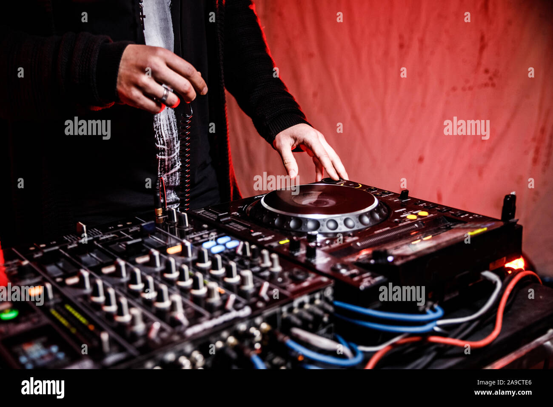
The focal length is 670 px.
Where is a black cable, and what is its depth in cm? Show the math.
Location: (465, 330)
Endpoints: (405, 368), (520, 288)
Size in pixels = sqrt((520 - 405)^2 + (368 - 288)^2) = 140 px
Physical size: about 19.0 cm
Depth = focal length * physical size / size in pixels = 670 * 19.0 / 140 = 90.9 cm
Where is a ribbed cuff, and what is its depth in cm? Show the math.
Location: (109, 70)
Endpoints: (104, 102), (113, 42)
Size in pixels = sqrt((113 - 104)^2 + (102 - 42)^2) = 61 px
Physical size: about 8.9 cm
Depth = focal length * physical size / size in pixels = 670 * 8.9 / 61 = 97.8 cm
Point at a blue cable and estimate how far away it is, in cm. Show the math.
Location: (392, 314)
Endpoints: (334, 305), (441, 316)
Size in pixels = sqrt((441 - 334)^2 + (316 - 305)^2) = 108 px
Physical size: about 13.9 cm
Depth = focal length * physical size / size in pixels = 670 * 13.9 / 108 = 86.2 cm
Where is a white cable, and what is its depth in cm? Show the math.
Location: (483, 308)
Endpoints: (440, 325), (500, 280)
Size in pixels = sqrt((500 - 440)^2 + (325 - 280)^2) = 75 px
Physical size: about 10.6 cm
Depth = focal length * physical size / size in pixels = 670 * 10.6 / 75 = 94.7 cm
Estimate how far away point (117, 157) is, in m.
1.271
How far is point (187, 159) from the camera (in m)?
1.343
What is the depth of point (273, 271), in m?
0.885
